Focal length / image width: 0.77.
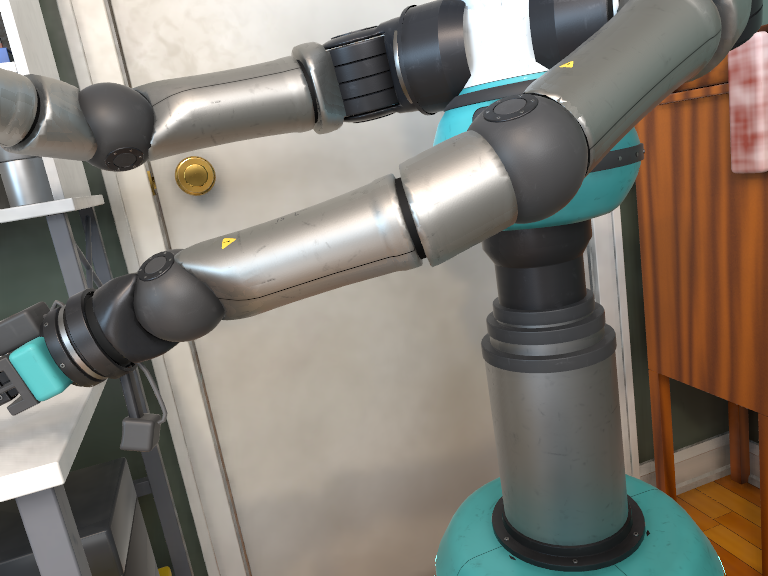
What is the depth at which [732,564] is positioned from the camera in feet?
3.90

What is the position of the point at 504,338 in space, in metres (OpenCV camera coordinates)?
(0.140, 0.059, 0.688)

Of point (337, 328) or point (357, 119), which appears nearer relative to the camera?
point (357, 119)

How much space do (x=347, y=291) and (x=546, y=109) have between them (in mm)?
751

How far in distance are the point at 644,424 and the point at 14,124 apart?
1358 mm

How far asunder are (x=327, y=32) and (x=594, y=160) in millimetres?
741

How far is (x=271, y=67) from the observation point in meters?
0.66

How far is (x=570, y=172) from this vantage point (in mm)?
393

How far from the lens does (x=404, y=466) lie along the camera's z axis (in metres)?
1.21

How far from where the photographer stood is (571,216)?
0.62 m

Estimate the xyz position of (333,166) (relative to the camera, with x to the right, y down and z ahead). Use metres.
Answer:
(-0.091, -0.218, 1.066)

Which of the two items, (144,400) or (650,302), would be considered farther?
(650,302)

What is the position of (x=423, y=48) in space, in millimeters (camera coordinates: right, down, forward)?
(41, -251, 622)

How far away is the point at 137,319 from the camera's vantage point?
1.411 ft

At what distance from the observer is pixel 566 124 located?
0.39 meters

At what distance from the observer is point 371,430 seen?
1.17 m

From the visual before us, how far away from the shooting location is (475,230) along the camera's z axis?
39.7 centimetres

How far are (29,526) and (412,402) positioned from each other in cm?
82.1

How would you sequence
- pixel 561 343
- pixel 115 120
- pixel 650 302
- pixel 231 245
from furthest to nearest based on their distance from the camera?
pixel 650 302
pixel 561 343
pixel 115 120
pixel 231 245

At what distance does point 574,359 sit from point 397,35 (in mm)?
399

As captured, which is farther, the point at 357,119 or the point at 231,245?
the point at 357,119

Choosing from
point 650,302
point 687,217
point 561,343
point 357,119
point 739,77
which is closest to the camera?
point 561,343

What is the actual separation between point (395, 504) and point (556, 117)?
1.00 meters
